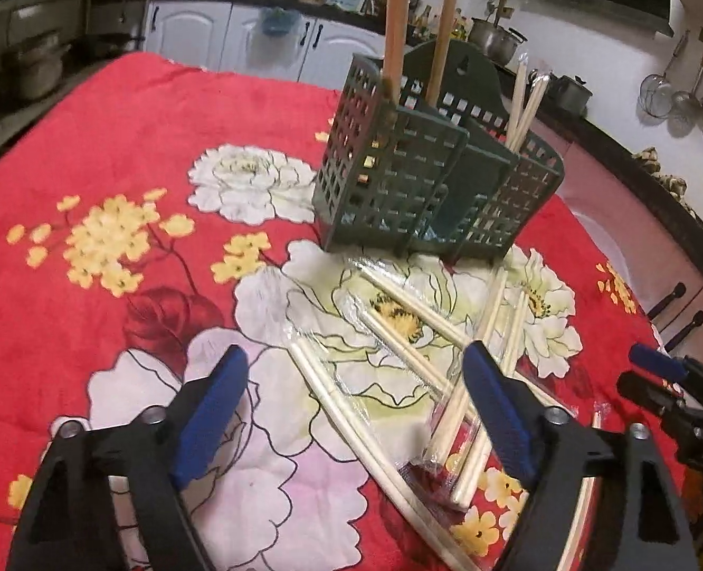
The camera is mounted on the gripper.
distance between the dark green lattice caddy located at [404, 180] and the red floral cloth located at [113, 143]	0.26 m
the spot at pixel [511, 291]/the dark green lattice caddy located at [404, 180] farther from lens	the spot at pixel [511, 291]
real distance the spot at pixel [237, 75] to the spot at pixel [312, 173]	0.33 m
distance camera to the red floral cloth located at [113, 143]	0.22 m
